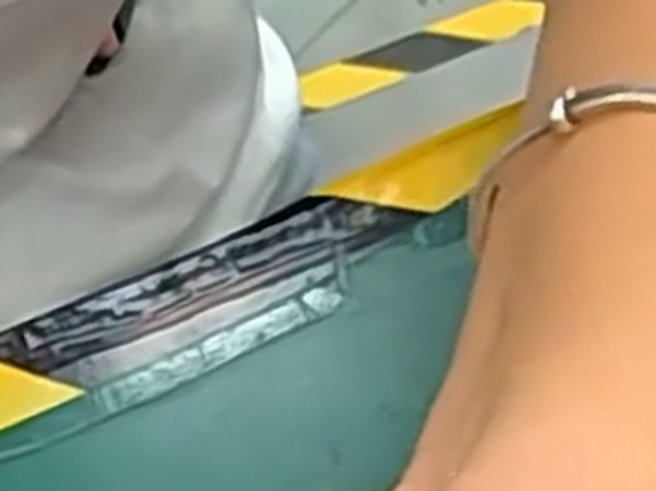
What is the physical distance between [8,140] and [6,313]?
52 mm

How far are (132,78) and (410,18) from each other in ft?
2.83

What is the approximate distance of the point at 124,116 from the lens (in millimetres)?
390

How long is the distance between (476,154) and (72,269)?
5.12 inches

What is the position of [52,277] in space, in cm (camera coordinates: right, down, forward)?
(-7.2, 0.8, 36.1)

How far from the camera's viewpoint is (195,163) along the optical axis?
40.0 centimetres

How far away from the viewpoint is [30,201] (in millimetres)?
365

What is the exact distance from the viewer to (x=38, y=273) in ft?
1.18

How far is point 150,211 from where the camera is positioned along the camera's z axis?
0.38 metres

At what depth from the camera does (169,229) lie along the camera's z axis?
39.2 centimetres

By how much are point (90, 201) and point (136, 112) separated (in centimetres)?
3.4

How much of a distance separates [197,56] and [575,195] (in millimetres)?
237

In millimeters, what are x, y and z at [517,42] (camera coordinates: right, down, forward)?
(160, -172, 1218)

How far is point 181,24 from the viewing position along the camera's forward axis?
42.4 cm

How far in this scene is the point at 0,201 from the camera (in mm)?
361

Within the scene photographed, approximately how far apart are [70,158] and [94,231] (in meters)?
0.02

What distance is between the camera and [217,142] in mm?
413

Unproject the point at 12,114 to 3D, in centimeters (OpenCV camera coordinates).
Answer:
(-7.4, -3.1, 32.5)
